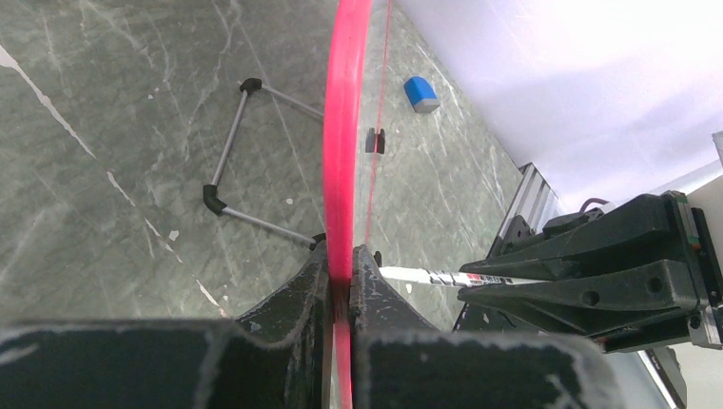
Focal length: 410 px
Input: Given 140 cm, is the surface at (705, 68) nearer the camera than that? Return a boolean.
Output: true
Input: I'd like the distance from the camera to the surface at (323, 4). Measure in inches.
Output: 22.1 in
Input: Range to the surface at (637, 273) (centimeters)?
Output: 20.2 cm
